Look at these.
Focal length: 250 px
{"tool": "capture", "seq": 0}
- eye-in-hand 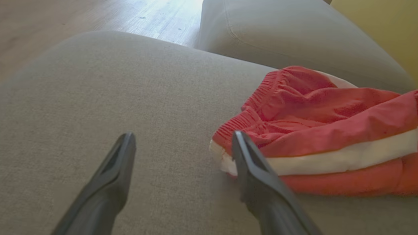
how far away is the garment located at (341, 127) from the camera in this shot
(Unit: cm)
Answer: 23.8
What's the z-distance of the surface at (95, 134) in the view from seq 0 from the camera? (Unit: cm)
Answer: 21.6
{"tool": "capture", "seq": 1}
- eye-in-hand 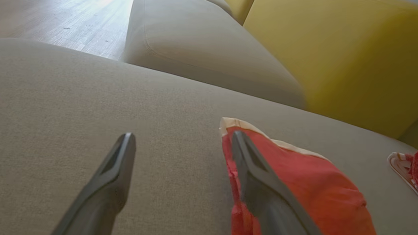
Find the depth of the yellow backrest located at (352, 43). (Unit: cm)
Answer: 74.8
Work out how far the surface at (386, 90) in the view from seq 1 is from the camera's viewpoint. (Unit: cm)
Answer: 74.3
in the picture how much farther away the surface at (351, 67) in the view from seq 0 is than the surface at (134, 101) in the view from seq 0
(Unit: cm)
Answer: 36.8
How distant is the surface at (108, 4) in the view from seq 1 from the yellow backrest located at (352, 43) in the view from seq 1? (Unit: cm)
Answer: 163.6
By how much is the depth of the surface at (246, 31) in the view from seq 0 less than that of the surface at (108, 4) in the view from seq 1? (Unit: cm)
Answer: 110.9
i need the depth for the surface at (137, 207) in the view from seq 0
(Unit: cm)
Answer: 17.9
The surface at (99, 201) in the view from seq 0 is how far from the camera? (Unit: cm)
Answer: 6.9
